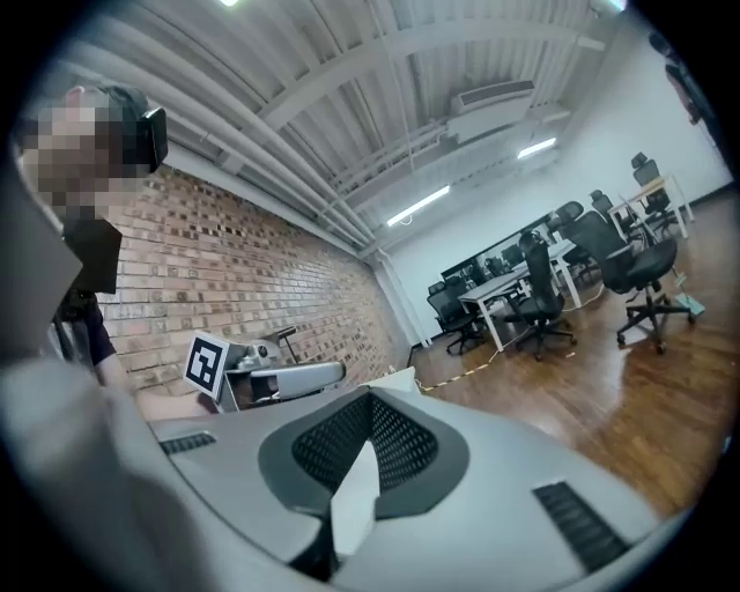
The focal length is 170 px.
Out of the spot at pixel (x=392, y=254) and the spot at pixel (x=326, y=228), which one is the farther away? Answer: the spot at pixel (x=392, y=254)
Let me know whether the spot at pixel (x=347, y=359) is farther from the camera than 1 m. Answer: yep
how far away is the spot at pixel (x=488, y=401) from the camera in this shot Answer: 1.17 m
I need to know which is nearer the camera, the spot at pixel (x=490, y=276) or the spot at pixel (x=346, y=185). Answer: the spot at pixel (x=346, y=185)
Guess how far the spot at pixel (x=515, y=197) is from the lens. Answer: 3.09 m
